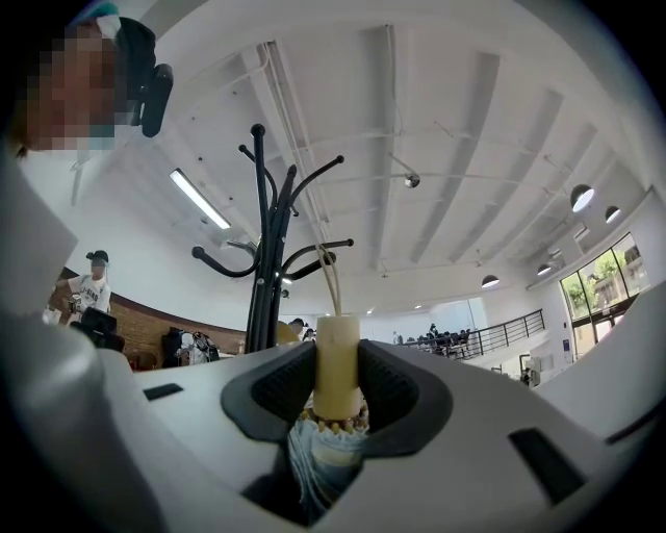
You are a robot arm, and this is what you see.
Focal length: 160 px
- sensor-to-stand @ (274, 250) distance: 0.29 meters
- depth order the spot at pixel (331, 351) vs the spot at pixel (197, 311) - farther: The spot at pixel (197, 311)
- extra depth of the spot at pixel (306, 282) over the spot at pixel (409, 242): 0.90 meters
